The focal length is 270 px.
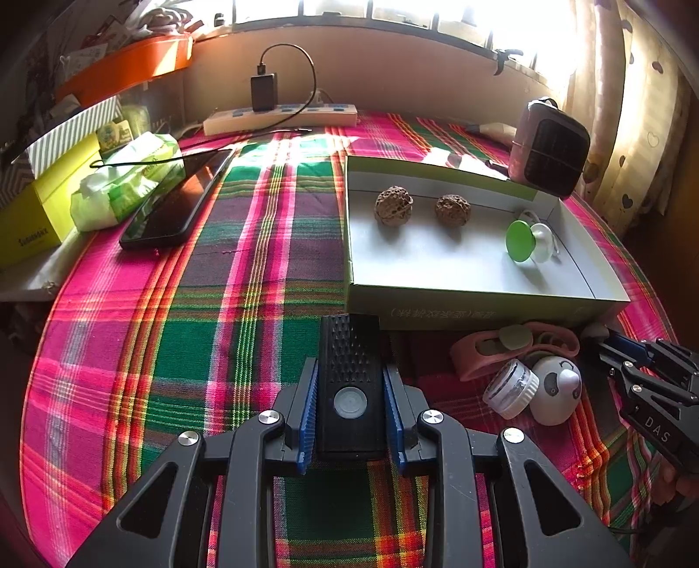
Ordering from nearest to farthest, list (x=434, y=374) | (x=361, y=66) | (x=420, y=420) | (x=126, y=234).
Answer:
1. (x=420, y=420)
2. (x=434, y=374)
3. (x=126, y=234)
4. (x=361, y=66)

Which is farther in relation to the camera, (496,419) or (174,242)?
(174,242)

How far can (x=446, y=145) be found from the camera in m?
0.363

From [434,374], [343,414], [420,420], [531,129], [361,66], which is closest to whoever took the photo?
[420,420]

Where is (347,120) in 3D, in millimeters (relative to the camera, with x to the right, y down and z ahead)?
(-2, -276, 356)

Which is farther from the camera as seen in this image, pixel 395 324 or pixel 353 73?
pixel 353 73

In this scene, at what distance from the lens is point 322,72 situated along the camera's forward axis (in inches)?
15.92

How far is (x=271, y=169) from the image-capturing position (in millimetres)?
252

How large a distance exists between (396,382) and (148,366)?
13.3 cm

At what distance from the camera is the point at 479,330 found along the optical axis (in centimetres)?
14.5

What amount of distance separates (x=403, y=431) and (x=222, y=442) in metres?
0.056

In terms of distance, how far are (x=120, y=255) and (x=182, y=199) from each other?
7.8 centimetres

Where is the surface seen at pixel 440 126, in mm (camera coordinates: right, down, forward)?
(183, -342, 441)

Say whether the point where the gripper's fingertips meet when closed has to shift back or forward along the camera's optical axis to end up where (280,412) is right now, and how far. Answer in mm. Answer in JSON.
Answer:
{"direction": "back", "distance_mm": 49}

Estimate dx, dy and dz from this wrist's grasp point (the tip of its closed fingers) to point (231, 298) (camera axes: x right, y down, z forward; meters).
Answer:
(-0.070, -0.034, 0.020)

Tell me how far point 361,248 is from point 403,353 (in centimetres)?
7.9

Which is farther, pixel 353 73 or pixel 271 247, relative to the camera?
pixel 353 73

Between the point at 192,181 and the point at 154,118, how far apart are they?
297 mm

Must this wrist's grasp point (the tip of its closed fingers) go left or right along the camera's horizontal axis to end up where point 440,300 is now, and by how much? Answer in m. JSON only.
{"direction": "right", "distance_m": 0.043}

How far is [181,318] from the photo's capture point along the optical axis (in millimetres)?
139

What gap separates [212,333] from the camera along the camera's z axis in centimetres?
13.6

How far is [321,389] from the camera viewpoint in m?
0.103

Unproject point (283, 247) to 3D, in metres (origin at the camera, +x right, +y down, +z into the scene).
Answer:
(-0.045, -0.034, 0.178)

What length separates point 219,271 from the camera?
0.163 m

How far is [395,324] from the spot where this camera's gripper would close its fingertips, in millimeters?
32

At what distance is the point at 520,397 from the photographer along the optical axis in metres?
0.100

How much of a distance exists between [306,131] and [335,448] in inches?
15.38
